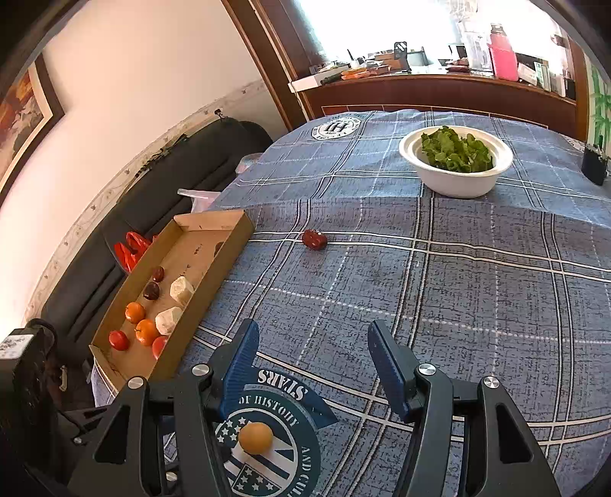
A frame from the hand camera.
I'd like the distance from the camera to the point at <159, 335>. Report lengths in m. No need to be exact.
Approximately 0.25 metres.
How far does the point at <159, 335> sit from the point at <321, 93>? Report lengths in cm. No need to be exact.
About 109 centimetres, straight-line.
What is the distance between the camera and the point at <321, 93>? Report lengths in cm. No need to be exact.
Roughly 87 centimetres.
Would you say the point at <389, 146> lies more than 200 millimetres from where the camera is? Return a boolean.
true
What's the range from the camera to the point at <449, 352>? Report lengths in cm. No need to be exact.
About 14 centimetres from the camera.
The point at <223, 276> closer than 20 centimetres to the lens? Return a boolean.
false
